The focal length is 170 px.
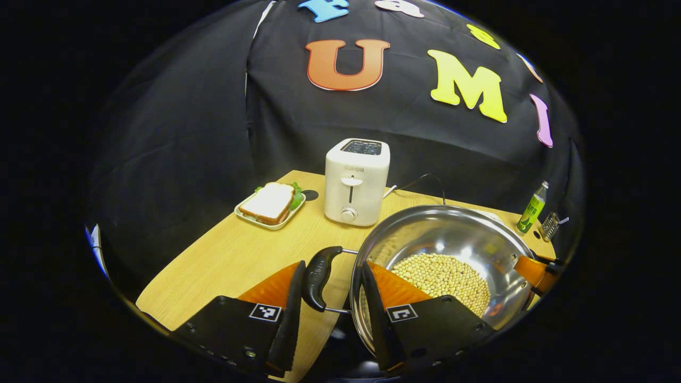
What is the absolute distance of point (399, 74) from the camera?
41.4 centimetres

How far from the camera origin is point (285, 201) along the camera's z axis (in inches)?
13.28

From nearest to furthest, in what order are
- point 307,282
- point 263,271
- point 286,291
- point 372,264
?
point 286,291, point 307,282, point 372,264, point 263,271

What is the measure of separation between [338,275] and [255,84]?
75.1 cm

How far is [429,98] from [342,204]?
1.695 feet

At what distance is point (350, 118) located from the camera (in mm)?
525

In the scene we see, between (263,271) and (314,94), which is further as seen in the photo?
(314,94)

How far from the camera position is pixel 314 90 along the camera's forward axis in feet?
1.596

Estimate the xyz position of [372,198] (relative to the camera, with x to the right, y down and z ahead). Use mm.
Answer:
(61, 8, 307)

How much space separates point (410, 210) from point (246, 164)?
62.8 cm

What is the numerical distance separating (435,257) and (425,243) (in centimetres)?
3.1

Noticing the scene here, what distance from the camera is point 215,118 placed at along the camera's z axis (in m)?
0.428

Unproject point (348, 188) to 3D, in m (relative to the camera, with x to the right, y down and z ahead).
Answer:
(0.017, -0.013, 0.298)

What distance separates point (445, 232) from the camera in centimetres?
22.7

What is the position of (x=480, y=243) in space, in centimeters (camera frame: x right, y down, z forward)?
(23.8, 9.5, 20.2)

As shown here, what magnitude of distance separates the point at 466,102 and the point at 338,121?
19.21 inches

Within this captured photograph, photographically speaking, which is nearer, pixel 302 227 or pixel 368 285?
pixel 368 285

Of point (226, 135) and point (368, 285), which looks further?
point (226, 135)

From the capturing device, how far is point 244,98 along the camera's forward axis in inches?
19.22

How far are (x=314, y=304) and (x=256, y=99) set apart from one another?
0.723m

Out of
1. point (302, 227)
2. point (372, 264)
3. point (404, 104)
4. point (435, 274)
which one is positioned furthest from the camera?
point (404, 104)

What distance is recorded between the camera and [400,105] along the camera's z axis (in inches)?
18.75

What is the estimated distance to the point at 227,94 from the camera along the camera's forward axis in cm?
42.3
